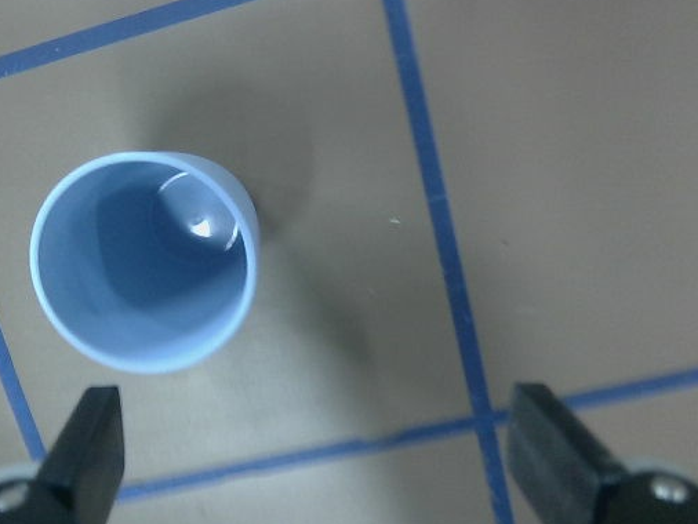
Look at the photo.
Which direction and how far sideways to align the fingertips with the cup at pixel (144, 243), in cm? 7.5 cm left
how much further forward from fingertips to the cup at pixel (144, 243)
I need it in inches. 6.2 in
